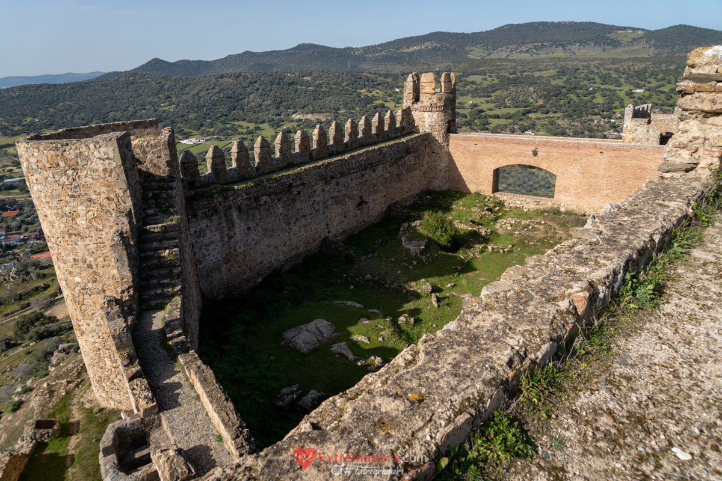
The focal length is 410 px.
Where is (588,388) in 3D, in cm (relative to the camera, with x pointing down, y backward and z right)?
(100, -280, 154)

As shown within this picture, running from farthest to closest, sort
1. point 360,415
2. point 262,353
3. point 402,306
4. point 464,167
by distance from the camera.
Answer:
point 464,167 > point 402,306 > point 262,353 > point 360,415

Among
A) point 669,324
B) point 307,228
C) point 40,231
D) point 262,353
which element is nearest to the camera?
point 669,324

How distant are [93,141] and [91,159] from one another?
0.25 metres

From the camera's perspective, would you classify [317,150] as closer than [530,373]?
No

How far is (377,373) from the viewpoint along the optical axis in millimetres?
3068

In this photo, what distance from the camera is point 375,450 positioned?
7.59 ft

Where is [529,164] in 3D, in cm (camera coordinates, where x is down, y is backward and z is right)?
(-265, -1440, 587)

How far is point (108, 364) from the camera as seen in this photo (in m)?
6.39

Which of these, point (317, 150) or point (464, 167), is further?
point (464, 167)

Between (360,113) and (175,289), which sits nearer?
(175,289)

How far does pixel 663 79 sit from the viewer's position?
179 feet

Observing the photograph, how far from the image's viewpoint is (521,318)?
3.29 metres

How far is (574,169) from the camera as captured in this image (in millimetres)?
13680

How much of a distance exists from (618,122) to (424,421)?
4435cm

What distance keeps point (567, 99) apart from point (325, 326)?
54969 mm

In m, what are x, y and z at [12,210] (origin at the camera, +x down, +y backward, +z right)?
(-3.03, -42.12, -35.48)

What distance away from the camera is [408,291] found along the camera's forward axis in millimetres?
10367

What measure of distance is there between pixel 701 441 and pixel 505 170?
15.5 metres

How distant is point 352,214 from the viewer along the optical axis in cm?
1325

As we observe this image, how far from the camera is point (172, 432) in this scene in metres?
4.25

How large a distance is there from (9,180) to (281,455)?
60.7m

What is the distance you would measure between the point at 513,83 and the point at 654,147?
198 feet
